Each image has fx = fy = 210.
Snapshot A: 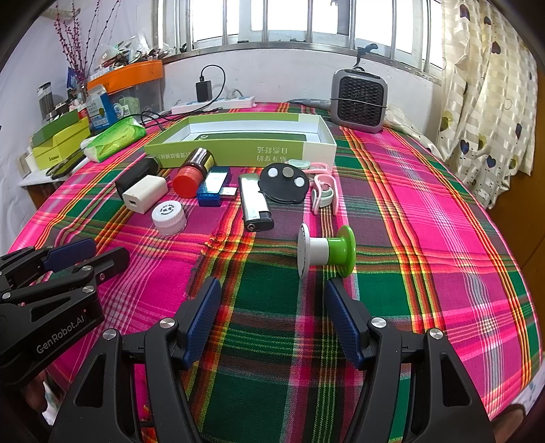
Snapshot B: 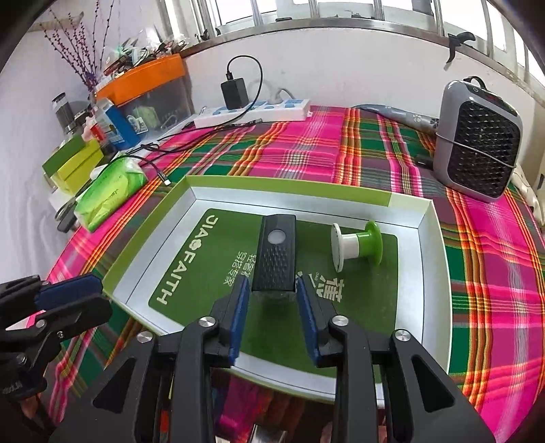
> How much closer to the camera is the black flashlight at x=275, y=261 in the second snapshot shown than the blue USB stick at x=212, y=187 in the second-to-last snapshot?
0.047 meters
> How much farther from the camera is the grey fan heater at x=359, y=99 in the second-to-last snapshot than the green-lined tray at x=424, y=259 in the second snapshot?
0.200 meters
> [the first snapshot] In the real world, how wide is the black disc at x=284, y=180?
0.046 meters
